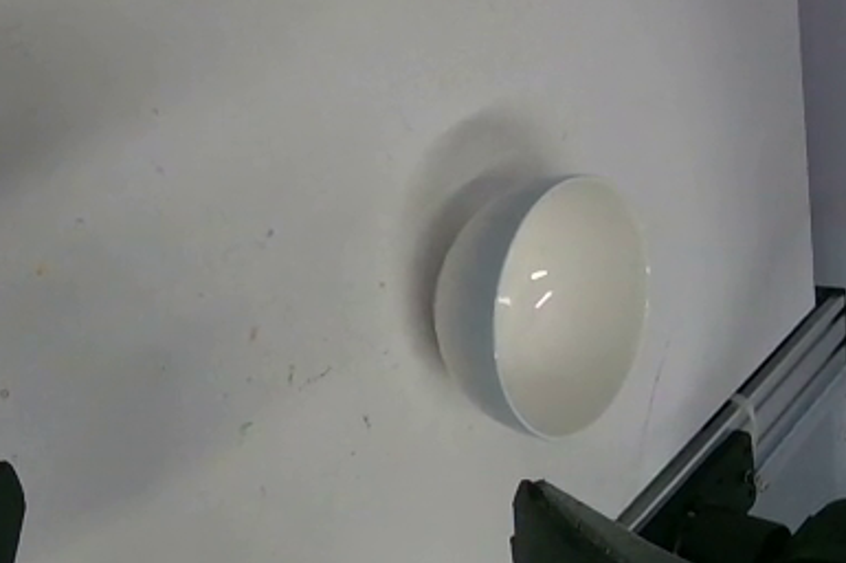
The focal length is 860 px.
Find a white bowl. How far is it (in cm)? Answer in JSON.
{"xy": [543, 282], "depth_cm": 42.8}
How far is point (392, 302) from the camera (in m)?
0.40
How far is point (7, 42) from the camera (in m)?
0.27
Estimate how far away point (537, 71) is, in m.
0.43
